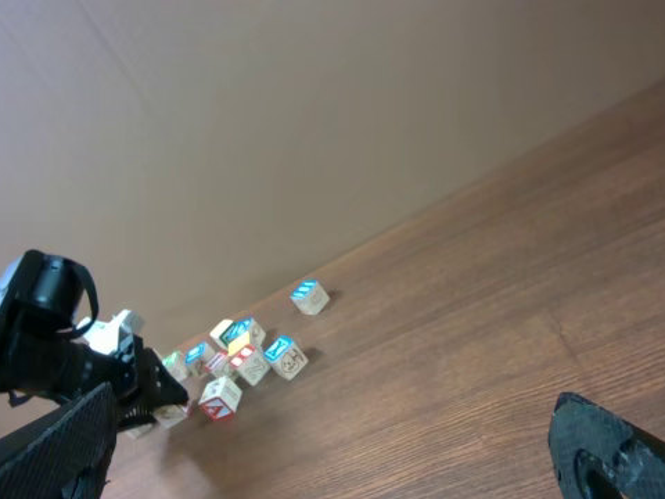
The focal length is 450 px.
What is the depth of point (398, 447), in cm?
32.0
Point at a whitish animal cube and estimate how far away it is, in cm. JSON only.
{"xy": [247, 358], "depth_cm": 48.9}
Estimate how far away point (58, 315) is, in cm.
41.6
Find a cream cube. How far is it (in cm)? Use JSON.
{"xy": [219, 401], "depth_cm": 46.5}
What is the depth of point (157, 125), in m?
0.576
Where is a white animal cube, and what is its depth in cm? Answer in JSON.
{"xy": [284, 354], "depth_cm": 45.9}
